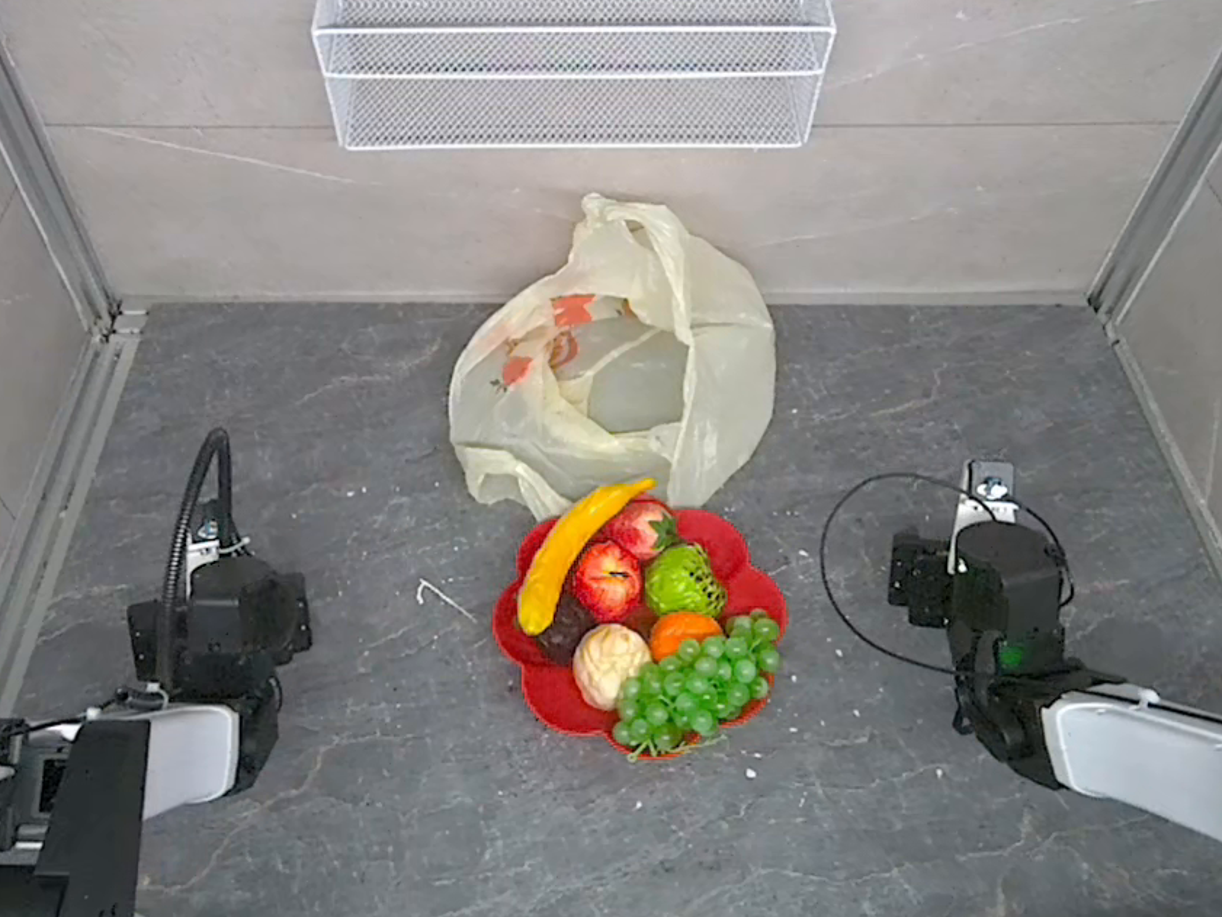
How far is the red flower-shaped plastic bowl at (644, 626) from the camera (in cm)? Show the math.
True size ≈ 23.7 cm
Edge pixels: (511, 577), (778, 674)
Apparent size = √((778 - 511)² + (674 - 577)²) = 284 px
Focal length ≈ 1060 px
Distance = focal length · true size / apparent size = 1060 · 23.7 / 284 = 88.5 cm
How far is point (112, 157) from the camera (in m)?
1.10
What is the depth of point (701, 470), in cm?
103.4
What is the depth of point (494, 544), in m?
1.03
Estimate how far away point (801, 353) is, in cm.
118.8
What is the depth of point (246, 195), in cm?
113.9
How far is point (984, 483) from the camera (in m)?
0.81
